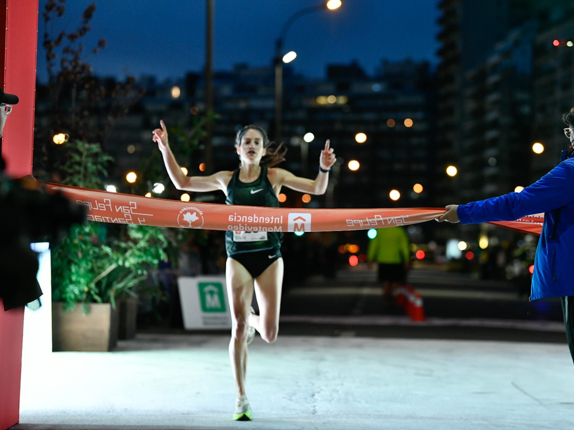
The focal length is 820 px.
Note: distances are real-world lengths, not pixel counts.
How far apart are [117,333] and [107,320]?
1352 mm

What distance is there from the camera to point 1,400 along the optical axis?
5.23 meters

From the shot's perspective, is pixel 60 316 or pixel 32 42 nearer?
pixel 32 42

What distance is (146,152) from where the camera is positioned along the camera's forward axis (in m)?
12.7

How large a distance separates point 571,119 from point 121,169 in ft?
57.3

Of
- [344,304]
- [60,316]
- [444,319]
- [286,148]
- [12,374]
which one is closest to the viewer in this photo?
[12,374]

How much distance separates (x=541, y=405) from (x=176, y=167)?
144 inches

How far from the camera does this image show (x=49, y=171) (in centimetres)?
1213

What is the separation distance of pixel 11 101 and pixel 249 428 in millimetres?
2706

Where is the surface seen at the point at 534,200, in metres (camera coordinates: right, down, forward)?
(1.36, -0.08, 4.49)

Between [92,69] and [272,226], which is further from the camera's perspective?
[92,69]

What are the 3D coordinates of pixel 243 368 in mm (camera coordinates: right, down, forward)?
(-326, 1145, 6115)

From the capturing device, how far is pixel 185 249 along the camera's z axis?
1317 cm

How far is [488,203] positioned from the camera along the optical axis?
190 inches

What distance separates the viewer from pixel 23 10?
17.9 ft

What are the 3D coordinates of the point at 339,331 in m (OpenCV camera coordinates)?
(0.88, 1.94, 13.66)

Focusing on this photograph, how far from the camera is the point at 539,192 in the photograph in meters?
4.47

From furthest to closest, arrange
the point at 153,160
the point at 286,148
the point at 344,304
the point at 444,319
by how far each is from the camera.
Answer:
the point at 344,304
the point at 444,319
the point at 153,160
the point at 286,148

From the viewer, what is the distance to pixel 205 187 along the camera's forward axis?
255 inches

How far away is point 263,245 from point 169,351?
463cm

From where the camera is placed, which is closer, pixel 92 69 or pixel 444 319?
pixel 92 69

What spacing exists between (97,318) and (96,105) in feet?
18.1

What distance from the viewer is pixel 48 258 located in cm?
908
